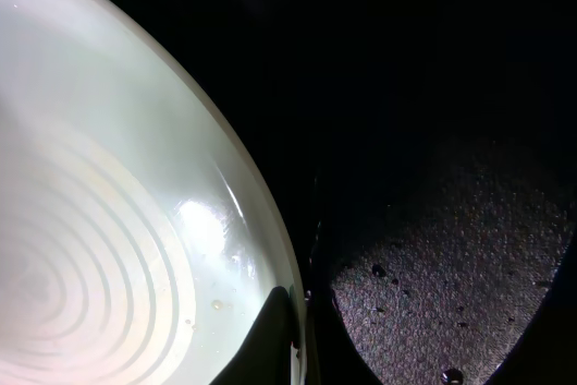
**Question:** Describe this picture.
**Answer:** A close-up shows a shiny pale plate with circular ridges on the left, dark pointed gripper tips at its rim, and a dark surface dotted with droplets on the right.

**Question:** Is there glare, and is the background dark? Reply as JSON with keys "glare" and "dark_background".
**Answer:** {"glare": true, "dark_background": true}

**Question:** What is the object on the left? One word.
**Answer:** Plate

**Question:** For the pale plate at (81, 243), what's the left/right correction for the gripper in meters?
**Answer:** Left 0.061 metres

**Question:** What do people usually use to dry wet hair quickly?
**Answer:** A hair dryer

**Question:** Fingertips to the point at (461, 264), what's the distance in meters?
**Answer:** 0.046 metres

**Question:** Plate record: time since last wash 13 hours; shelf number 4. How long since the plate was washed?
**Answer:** 13 hours

